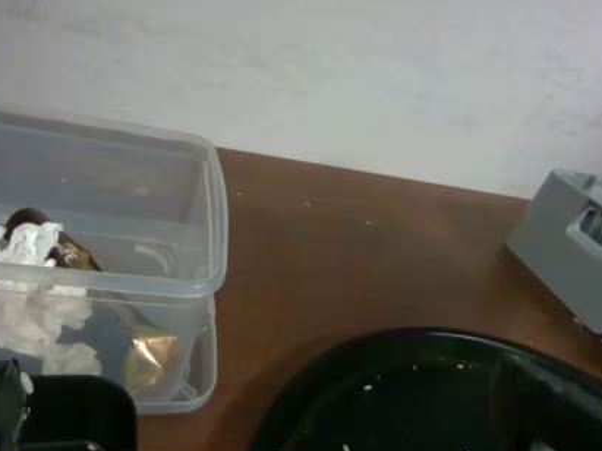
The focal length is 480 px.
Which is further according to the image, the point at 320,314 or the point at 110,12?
the point at 110,12

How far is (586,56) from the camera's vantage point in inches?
25.52

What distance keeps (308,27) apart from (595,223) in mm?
372

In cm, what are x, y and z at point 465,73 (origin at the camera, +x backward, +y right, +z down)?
(-62.7, 21.0, -19.6)

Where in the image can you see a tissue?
[27, 295]

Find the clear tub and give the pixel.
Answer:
(129,183)

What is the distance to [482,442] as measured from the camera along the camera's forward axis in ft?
1.051

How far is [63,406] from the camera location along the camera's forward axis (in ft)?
0.740

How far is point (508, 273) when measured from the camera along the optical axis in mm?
541

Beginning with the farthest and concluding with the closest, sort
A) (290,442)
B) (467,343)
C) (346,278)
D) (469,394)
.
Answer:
(346,278)
(467,343)
(469,394)
(290,442)

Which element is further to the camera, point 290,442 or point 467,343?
point 467,343

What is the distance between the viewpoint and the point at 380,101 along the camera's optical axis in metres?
0.626

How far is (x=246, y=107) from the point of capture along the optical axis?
0.593 metres

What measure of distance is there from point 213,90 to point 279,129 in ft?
0.327

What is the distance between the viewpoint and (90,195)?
0.372 m

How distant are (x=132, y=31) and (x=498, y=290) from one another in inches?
19.06

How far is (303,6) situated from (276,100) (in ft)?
0.374

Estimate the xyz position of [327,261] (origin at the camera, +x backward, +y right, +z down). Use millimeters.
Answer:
(-461, 24, 34)

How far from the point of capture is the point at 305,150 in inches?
25.34
